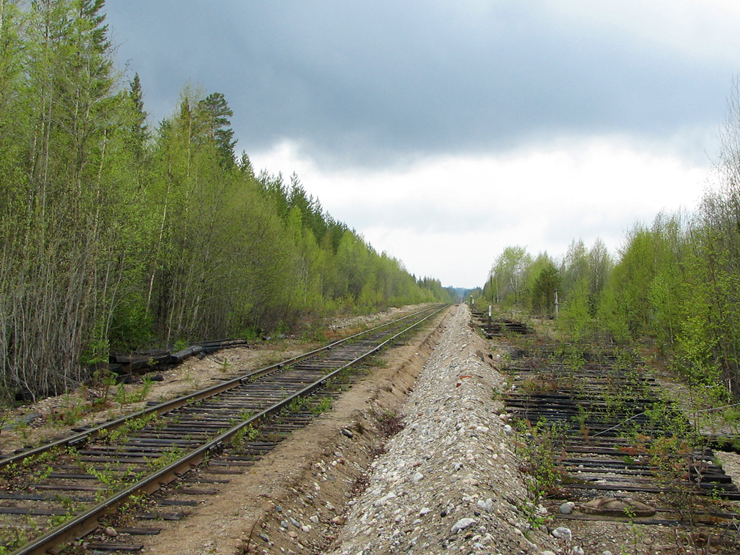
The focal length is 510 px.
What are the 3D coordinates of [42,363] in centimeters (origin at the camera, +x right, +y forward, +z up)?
(-675, 1112, -177)

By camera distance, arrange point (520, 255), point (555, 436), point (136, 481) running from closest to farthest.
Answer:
point (136, 481) → point (555, 436) → point (520, 255)

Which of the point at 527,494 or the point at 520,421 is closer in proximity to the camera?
the point at 527,494

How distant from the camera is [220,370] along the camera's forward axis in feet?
47.1

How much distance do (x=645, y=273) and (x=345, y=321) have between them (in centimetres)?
1961

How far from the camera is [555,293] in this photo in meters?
38.1

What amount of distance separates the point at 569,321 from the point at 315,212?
33.9 m

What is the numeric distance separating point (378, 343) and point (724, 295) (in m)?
13.3

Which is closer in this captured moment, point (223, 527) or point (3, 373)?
point (223, 527)

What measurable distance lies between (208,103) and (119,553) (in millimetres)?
34438

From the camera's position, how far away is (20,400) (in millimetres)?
10671

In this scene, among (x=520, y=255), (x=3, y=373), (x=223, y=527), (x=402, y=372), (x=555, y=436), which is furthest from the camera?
(x=520, y=255)

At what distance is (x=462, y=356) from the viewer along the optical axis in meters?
16.5

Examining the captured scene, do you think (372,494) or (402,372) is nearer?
(372,494)

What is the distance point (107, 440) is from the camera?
7.49 m

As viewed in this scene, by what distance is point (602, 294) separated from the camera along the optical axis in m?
28.3

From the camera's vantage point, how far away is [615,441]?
8.08 m

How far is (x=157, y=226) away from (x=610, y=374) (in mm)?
14151

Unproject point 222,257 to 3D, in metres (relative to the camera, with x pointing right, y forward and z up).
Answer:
(-5.36, 19.12, 0.75)

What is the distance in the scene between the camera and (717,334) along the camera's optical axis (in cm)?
1056

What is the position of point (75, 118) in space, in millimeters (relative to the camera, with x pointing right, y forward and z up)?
(-6587, 11855, 3587)

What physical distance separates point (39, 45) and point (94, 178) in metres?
2.94

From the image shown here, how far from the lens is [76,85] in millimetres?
11833
